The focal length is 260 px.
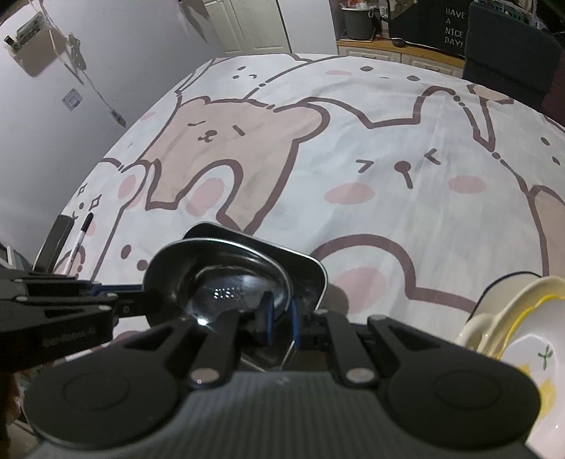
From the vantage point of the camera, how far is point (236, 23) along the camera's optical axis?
1.810 meters

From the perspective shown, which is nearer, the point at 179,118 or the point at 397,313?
the point at 397,313

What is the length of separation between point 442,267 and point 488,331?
94 mm

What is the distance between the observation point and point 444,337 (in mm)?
180

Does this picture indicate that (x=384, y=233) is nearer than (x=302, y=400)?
No

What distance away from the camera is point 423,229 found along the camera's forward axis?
23.1 centimetres

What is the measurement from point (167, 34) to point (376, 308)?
43.01 inches

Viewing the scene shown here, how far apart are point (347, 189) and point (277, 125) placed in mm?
160

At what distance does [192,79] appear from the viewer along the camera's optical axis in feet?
1.784

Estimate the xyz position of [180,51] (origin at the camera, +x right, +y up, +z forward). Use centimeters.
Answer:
(-40.4, 74.6, 78.1)

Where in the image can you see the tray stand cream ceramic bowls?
[512, 318]

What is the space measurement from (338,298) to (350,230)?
2.70 inches

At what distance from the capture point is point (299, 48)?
1.831 metres

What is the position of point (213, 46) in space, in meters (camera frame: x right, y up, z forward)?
(-0.307, 0.854, 0.900)

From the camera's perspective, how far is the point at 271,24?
1709mm

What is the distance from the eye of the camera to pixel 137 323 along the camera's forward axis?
25.3 centimetres

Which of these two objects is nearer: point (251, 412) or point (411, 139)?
point (251, 412)

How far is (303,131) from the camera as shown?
336 millimetres
